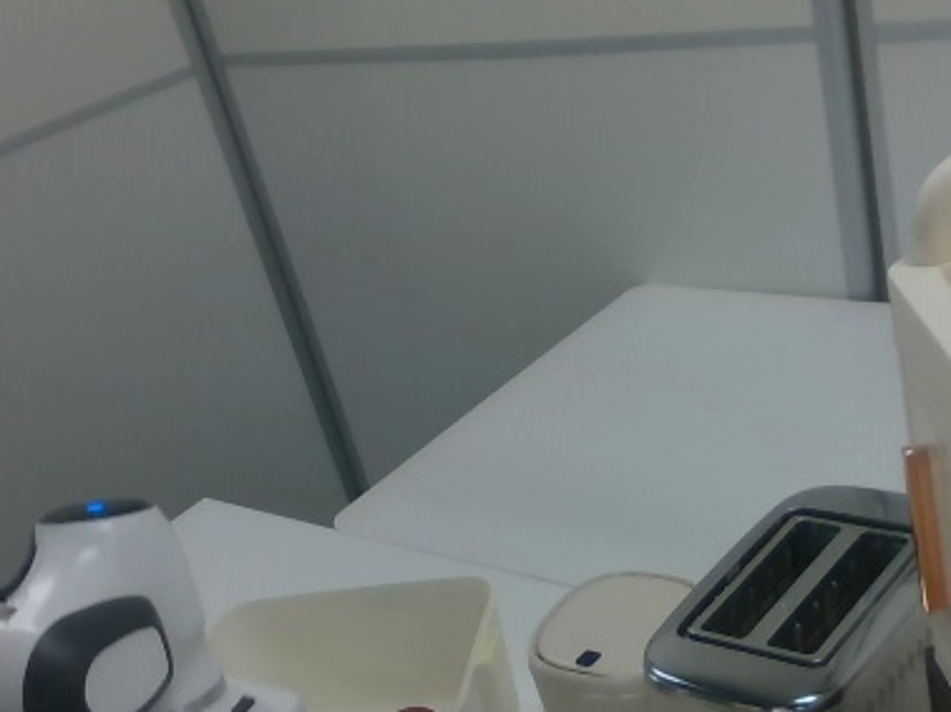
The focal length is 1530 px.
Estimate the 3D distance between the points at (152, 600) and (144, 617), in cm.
2.4
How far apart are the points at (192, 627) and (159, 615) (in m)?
0.031
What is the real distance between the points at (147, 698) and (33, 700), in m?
0.073
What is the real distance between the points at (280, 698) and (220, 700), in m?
0.039
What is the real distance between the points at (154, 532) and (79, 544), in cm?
4.9
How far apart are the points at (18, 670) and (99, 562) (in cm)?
8.8
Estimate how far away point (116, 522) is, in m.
0.923
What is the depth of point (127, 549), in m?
0.925
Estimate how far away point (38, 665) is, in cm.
85.4
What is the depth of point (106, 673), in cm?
87.8
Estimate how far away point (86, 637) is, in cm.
87.2
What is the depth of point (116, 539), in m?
0.921
